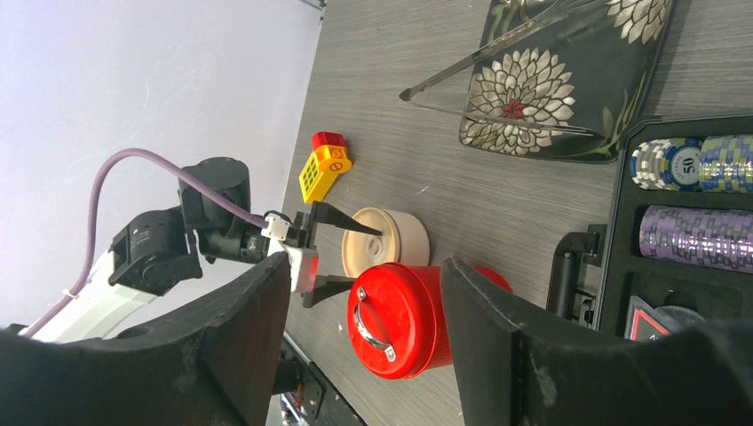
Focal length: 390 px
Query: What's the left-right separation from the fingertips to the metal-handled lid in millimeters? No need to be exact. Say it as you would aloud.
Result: Twenty-four millimetres right
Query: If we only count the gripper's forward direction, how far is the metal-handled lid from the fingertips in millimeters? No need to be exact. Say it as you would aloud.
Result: Sixty-six millimetres
